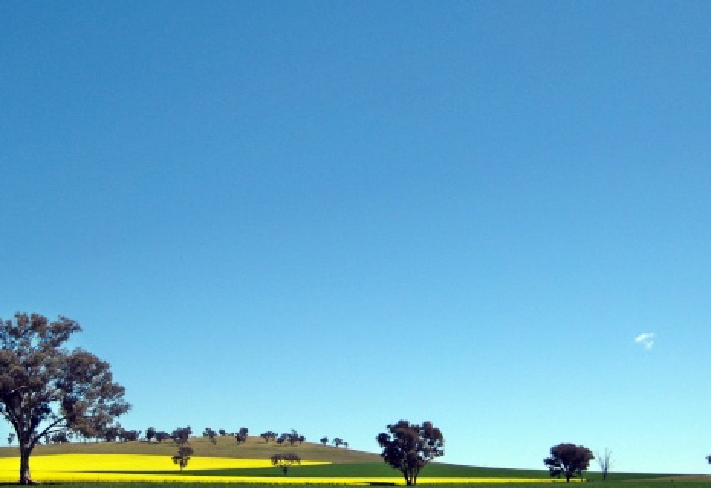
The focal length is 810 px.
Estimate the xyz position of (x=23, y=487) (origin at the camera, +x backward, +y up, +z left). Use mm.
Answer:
(-66012, -20403, 27837)

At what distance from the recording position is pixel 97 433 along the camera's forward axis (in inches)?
2819

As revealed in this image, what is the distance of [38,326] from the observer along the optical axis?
2968 inches

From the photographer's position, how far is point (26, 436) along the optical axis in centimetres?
7124

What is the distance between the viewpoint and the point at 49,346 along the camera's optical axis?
2938 inches

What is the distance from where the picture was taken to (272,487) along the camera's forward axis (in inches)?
2909

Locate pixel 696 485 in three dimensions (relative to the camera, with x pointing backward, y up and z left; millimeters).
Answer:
(-73155, -21812, -30690)

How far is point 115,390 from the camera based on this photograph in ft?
245

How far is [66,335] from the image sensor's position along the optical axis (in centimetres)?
7699

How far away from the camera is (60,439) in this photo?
71775 millimetres

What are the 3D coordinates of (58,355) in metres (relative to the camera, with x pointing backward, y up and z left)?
(-73.21, -10.32, 27.40)

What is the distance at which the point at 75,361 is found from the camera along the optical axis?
2879 inches

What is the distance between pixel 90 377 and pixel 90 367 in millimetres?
924
